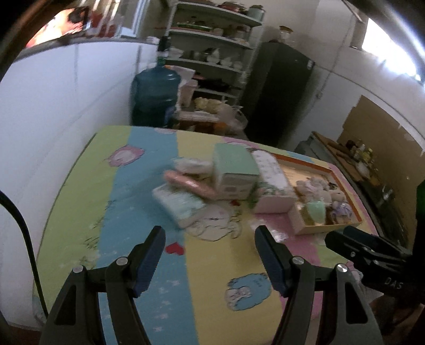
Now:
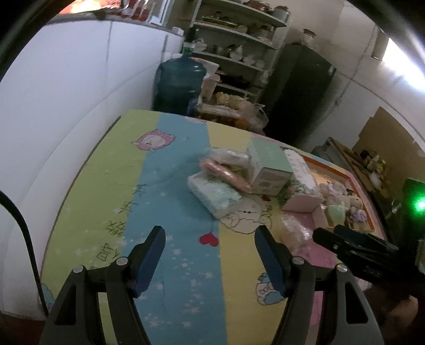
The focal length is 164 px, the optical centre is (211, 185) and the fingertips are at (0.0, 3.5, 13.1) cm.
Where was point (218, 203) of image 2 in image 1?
[180, 213]
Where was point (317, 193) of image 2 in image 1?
[289, 192]
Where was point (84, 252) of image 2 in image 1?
[66, 265]
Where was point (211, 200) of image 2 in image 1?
[174, 211]
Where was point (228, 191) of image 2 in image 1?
[191, 200]
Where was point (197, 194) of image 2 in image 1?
[161, 206]
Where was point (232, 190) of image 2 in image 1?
[196, 199]
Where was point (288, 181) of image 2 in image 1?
[255, 184]
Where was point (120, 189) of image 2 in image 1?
[94, 206]
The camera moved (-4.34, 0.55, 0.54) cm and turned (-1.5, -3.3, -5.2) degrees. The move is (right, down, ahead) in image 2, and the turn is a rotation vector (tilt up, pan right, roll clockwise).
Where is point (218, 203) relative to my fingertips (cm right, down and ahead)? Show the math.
Same point in image 1: (180, 213)
Lens distortion: small
With the camera's turn undone = (180, 213) rotated by (1.5, 3.3, 5.2) degrees = (188, 206)
Shift in x = 188 - 218 = -30 px
Pixels from centre = 188 - 211 = -23 px
Depth = (focal length × move right - pixels from centre × move ahead) / shift = (164 × (-4.34) - (-23) × 0.54) / (-30) = (-711.76 - (-12.42)) / (-30) = -699.34 / (-30) = 23.3 cm
Right of the camera = (x - centre x) × depth / focal length = (218 - 211) × 23.3 / 164 = 1.0 cm
Down from the camera = (y - centre y) × depth / focal length = (203 - 185) × 23.3 / 164 = 2.6 cm
Offset = (right, down, depth) - fingertips = (1.0, 2.6, 23.3) - (0.0, 3.5, 13.1) = (1.0, -0.9, 10.2) cm
Between the fingers? no
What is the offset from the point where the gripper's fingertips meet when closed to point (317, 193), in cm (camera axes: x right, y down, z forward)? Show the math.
Same point in image 1: (289, 192)
Lens distortion: too large to triangulate
Depth ≈ 25.8 cm
Right of the camera ≈ 19.9 cm
Down from the camera ≈ 1.4 cm
Offset = (right, down, depth) - fingertips = (19.9, 1.4, 25.8) - (0.0, 3.5, 13.1) = (19.9, -2.1, 12.7) cm
Between the fingers? no
